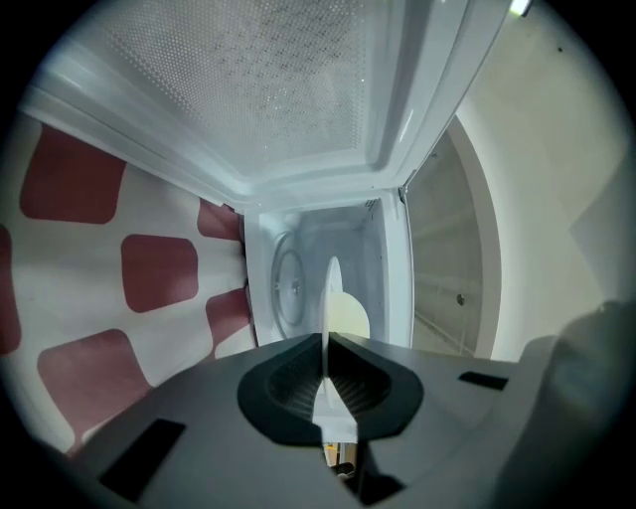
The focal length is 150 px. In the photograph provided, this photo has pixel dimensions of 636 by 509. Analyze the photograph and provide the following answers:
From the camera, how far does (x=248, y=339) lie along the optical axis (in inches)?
8.72

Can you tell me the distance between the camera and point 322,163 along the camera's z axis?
13.1 cm

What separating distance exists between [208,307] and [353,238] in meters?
0.38

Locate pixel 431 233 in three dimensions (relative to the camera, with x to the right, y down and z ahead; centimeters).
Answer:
(272.1, -60.6, 313.0)

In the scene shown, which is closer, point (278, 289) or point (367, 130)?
point (367, 130)

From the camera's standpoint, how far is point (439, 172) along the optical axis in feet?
7.72

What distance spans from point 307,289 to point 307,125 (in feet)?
1.25

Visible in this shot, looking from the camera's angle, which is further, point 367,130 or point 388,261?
point 388,261

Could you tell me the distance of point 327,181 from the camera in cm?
15.0

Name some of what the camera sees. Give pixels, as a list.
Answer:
- plate [332, 289]

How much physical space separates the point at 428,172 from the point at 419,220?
128.2 centimetres

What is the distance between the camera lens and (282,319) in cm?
25.6

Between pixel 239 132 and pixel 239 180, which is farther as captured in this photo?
pixel 239 180

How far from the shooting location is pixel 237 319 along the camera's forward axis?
0.20m

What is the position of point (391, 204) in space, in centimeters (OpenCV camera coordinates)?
(9.2, -6.9, 17.7)

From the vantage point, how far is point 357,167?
13.3cm

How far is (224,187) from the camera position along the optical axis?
139mm

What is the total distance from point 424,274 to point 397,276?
4442mm
